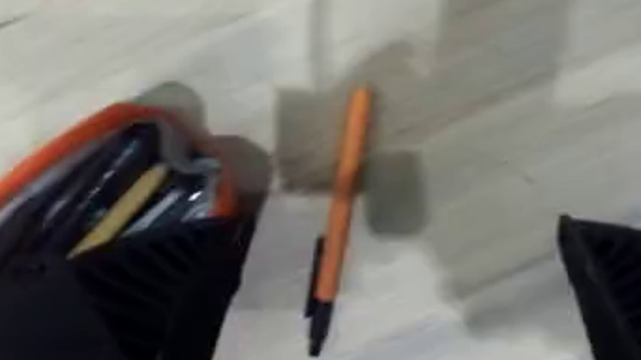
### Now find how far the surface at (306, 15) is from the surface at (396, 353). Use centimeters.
roughly 18.7 cm

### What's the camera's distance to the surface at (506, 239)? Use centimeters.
Somewhere near 35.7 cm.

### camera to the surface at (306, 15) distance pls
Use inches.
13.6 in.

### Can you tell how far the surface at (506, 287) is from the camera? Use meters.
It's about 0.363 m away.

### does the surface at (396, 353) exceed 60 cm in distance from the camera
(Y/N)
N

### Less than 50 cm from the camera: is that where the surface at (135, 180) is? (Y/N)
Y

